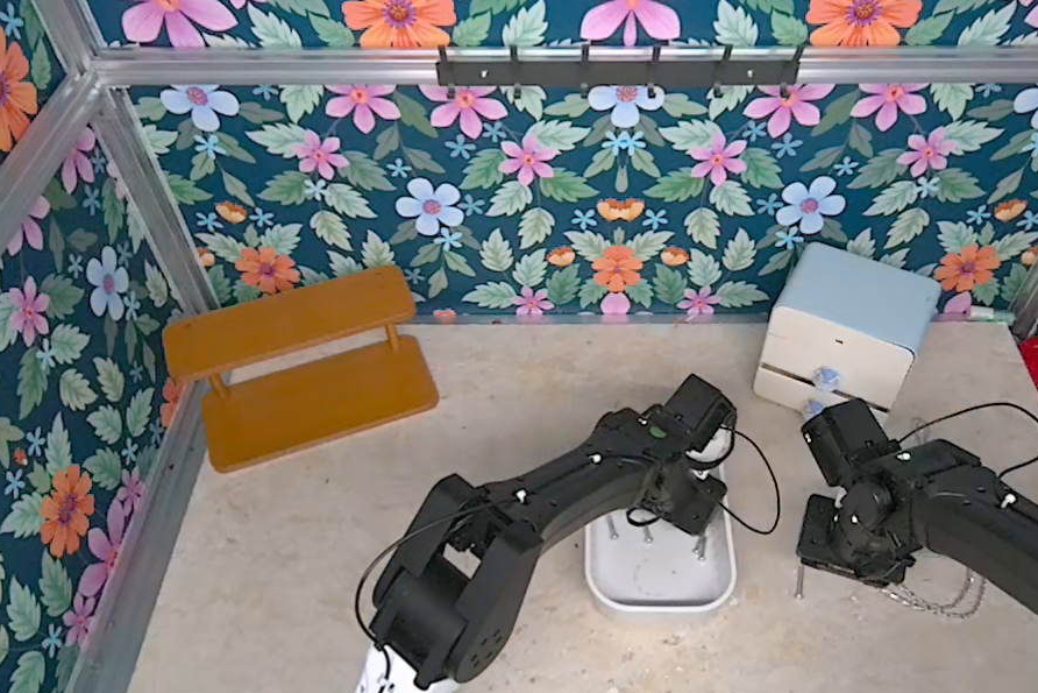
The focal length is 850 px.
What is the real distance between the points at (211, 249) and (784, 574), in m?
0.867
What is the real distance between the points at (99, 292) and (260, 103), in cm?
29.4
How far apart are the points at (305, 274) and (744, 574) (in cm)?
72.4
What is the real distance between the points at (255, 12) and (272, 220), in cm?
28.7
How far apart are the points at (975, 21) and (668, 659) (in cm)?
76.9
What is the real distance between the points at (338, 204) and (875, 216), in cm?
70.8
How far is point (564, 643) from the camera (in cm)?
92.0
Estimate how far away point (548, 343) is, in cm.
120.5
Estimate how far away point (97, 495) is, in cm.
101.1
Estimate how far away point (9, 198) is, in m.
0.799
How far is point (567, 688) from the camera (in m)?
0.892
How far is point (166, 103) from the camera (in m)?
1.005
